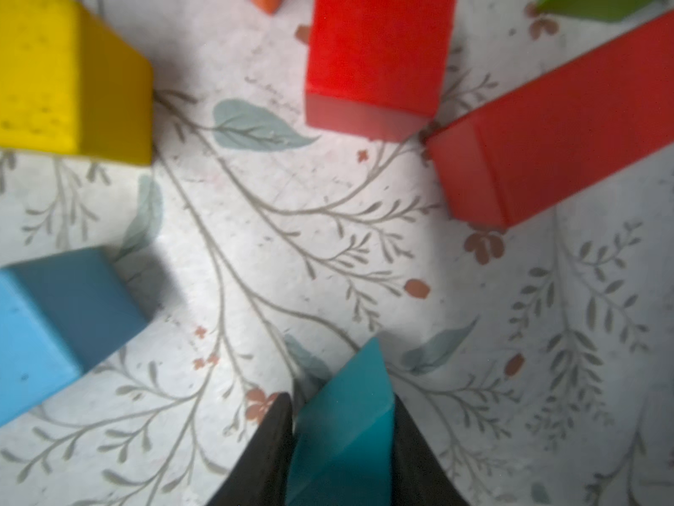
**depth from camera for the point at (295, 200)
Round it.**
~4in

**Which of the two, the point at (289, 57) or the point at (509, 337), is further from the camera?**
the point at (509, 337)

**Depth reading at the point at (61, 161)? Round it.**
~3in

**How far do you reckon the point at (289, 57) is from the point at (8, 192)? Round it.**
~4in

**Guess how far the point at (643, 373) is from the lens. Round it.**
~5in

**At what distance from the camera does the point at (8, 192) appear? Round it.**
~3in

